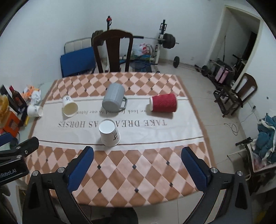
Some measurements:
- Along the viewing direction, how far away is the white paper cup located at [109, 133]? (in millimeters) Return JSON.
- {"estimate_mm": 294}
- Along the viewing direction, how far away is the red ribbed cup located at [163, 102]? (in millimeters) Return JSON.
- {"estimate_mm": 409}
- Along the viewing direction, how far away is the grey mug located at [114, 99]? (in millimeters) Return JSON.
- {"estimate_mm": 384}
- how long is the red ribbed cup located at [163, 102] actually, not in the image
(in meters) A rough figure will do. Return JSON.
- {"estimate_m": 0.11}
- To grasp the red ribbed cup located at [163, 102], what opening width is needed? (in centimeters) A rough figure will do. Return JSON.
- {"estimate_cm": 7}
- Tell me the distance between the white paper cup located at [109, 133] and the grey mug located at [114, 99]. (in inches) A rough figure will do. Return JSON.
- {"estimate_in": 6}
